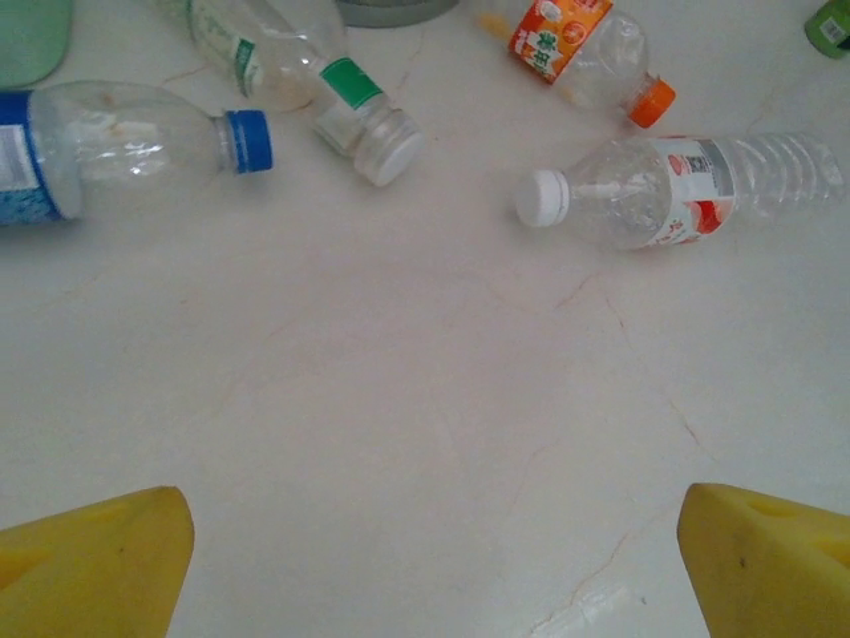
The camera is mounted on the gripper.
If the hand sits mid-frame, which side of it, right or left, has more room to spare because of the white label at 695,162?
left
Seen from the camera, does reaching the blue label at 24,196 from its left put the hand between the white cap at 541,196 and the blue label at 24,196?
no
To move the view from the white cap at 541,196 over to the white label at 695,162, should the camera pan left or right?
right
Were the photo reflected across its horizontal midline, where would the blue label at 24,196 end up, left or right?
left
